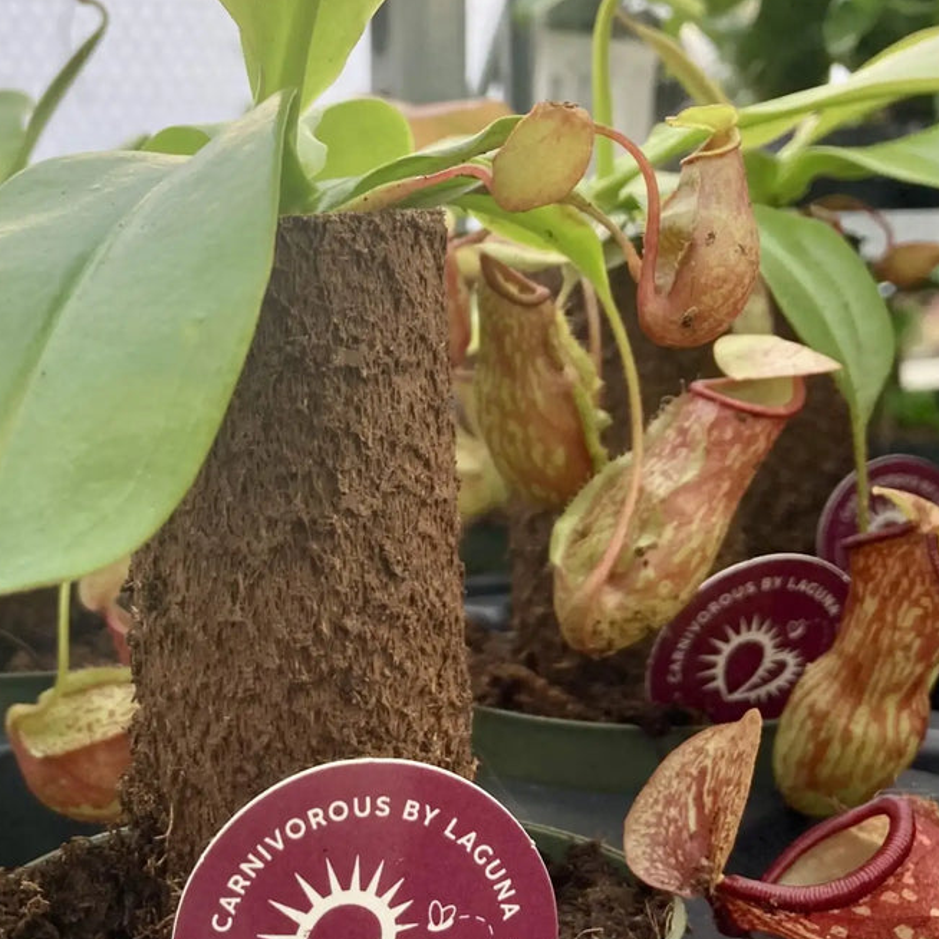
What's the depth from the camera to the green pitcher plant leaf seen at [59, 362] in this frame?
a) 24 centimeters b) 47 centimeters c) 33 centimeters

c

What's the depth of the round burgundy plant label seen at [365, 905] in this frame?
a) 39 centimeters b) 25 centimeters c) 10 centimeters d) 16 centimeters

a

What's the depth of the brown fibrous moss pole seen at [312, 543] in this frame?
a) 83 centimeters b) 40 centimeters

b

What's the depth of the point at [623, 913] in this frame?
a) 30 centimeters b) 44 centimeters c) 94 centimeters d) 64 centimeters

b

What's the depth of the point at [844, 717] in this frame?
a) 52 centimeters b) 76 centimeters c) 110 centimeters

a

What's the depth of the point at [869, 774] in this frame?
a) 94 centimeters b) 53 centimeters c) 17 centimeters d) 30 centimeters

b

